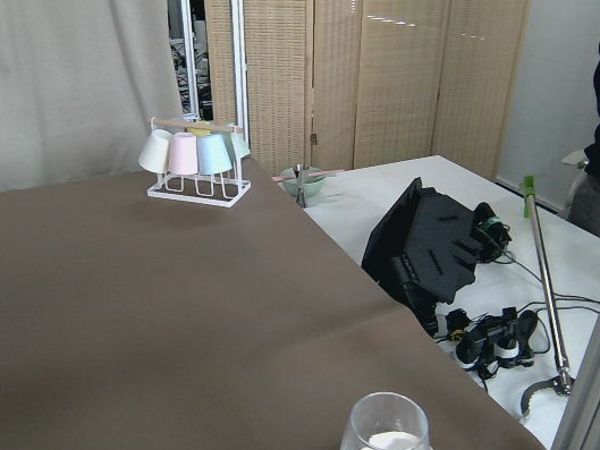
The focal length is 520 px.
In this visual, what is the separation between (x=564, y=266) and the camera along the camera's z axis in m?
1.206

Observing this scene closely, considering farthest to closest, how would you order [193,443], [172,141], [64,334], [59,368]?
[172,141], [64,334], [59,368], [193,443]

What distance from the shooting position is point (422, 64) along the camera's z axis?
7.646ft

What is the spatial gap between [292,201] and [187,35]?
3.259ft

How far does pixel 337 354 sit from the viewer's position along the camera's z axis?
2.592ft

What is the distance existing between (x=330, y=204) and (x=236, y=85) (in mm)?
416

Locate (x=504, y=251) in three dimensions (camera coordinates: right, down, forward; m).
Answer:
(0.459, 0.059, 1.185)

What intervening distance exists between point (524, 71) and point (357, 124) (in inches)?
34.13

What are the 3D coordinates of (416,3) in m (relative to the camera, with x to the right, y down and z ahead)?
(0.485, -0.918, 2.206)

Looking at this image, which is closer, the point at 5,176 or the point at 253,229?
the point at 253,229

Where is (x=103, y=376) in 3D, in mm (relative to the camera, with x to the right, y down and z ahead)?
(-283, 219, 747)

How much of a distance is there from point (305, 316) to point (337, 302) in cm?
6.8

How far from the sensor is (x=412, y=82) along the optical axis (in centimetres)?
235.1

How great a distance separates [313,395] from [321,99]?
1.520 meters

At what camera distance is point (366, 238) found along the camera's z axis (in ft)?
4.305

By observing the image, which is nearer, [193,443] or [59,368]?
[193,443]

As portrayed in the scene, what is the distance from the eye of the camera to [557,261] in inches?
48.25

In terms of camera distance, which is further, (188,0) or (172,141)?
(188,0)

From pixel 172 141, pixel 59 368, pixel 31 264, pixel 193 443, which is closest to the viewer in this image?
pixel 193 443

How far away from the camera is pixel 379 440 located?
1.514 ft

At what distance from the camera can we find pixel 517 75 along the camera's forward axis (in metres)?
2.550

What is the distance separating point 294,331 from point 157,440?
27.1 cm

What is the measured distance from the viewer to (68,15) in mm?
1755
